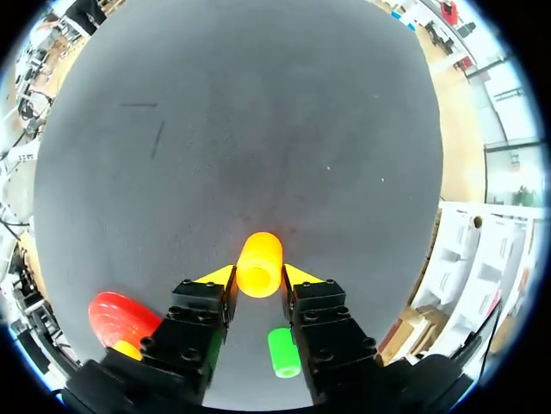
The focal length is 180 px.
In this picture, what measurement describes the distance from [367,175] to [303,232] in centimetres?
7.8

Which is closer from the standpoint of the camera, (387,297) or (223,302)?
(223,302)

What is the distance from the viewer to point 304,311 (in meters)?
0.07

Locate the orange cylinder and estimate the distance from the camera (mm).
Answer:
(259, 263), 89 mm

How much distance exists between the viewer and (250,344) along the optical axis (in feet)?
0.51

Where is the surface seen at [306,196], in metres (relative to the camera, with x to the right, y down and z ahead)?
(0.034, -0.004, 0.146)

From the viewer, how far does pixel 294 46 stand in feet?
0.44

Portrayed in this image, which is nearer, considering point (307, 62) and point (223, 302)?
point (223, 302)

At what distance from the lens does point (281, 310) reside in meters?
0.15

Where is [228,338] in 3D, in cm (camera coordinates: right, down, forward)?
(-4.0, 14.8, 15.3)

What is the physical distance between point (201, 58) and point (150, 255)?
0.660 feet

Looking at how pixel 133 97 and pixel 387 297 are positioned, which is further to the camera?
pixel 387 297

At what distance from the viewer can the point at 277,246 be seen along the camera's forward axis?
12.8cm

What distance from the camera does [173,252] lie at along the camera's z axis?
14.4 centimetres

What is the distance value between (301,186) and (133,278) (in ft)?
0.64

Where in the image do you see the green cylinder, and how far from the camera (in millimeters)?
(282, 351), 123 millimeters

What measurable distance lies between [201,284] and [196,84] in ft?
0.53

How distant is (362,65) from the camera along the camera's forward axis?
13.7 cm

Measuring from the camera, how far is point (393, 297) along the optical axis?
15.7cm
